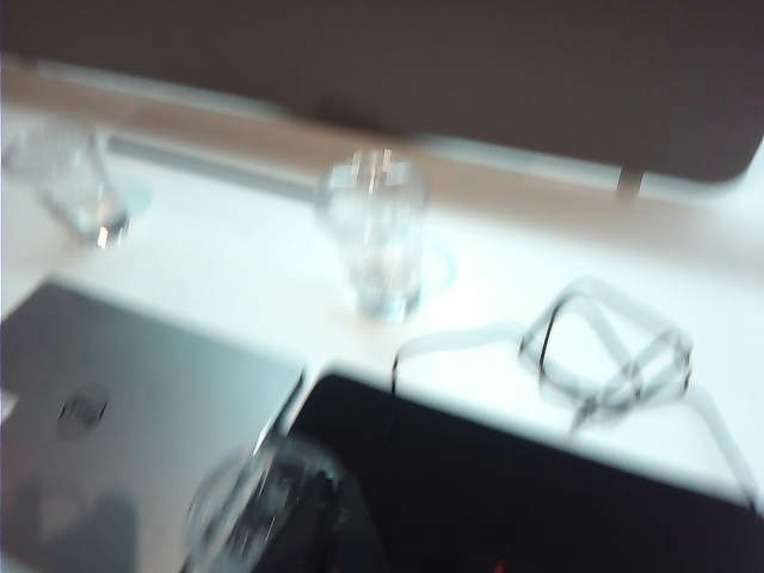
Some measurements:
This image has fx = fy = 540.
In this wrist-cam shot, is the laptop at 134,405 on the left or the right side of the fingers?
left

How far ahead of your fingertips is the laptop at 134,405, counting only the way the gripper faces (metres)? Just the number.
0.284

